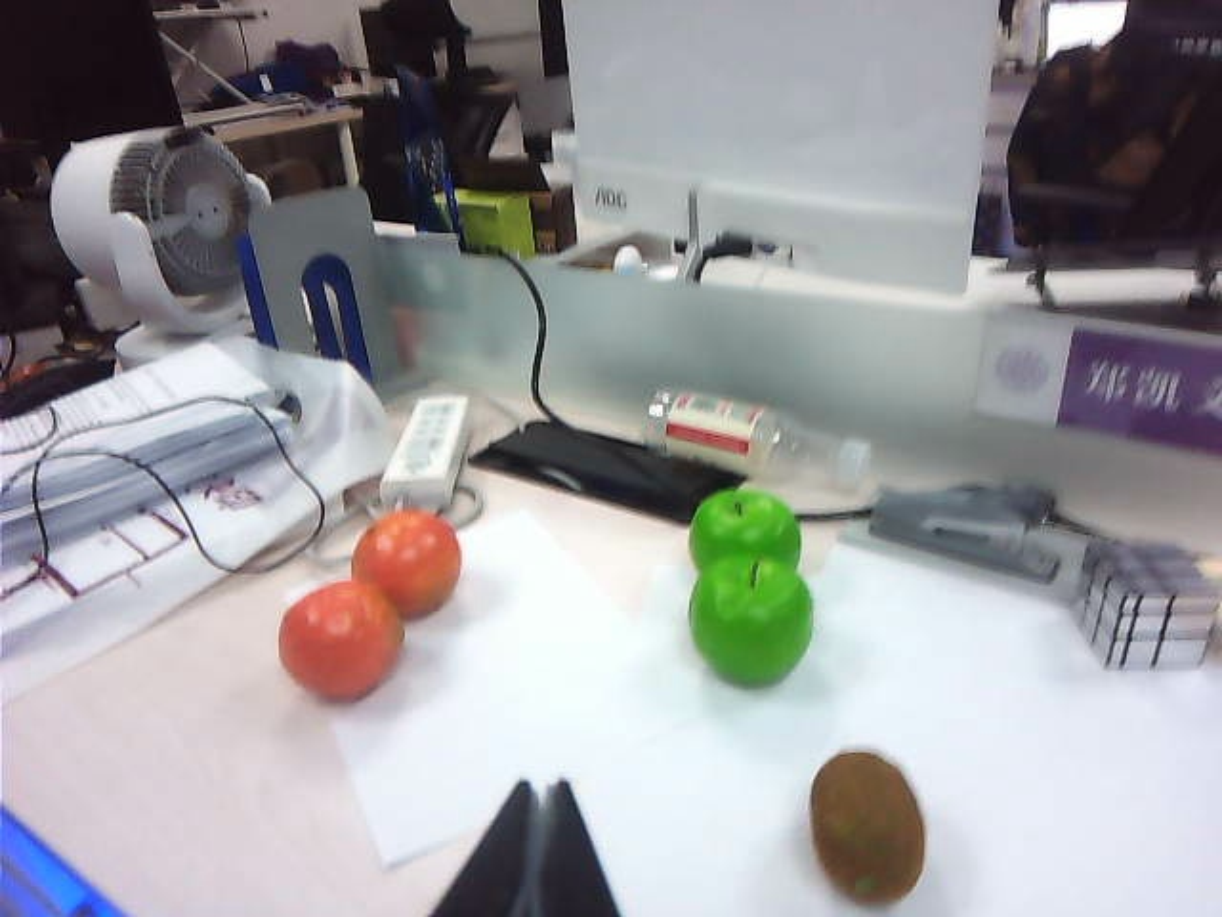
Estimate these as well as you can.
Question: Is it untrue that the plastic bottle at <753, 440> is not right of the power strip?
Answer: Yes.

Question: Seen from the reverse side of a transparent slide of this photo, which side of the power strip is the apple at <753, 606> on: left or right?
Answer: Left.

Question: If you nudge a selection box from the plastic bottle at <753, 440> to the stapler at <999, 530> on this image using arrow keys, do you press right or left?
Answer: Right.

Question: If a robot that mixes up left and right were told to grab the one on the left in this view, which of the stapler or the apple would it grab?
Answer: The stapler.

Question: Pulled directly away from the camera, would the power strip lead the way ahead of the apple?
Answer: Yes.

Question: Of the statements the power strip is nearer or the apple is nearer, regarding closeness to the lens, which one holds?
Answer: The apple is nearer.

